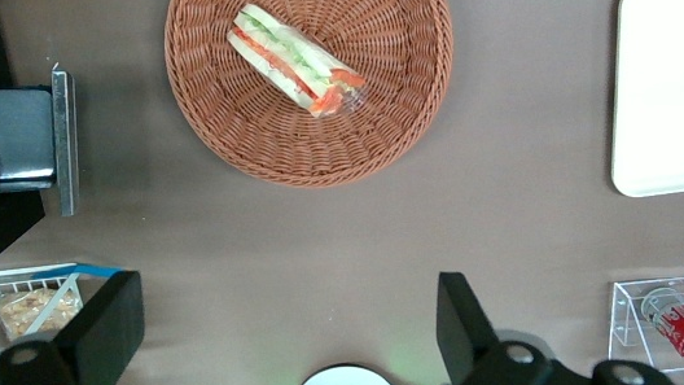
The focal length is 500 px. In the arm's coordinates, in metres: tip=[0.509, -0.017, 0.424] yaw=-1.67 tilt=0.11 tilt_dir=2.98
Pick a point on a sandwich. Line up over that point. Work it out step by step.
Sandwich: at (292, 58)
Where the gripper would land: (317, 87)
Error right in the image: about -0.024 m
Error up in the image: about 0.022 m
Image right, in the arm's axes = (cos(yaw), sin(yaw)) = (cos(-1.67), sin(-1.67)) = (-0.099, -0.995)
Image up, in the arm's axes = (-sin(yaw), cos(yaw)) = (0.995, -0.099)
Move = error right * image right + error up * image up = -0.024 * (-0.099, -0.995) + 0.022 * (0.995, -0.099) = (0.024, 0.022) m
Target = tip + move = (0.509, -0.017) + (0.024, 0.022) = (0.533, 0.005) m
Length of the move = sqrt(0.024^2 + 0.022^2) = 0.033 m
Already lined up (within 0.02 m)? 0.033 >= 0.02, so no
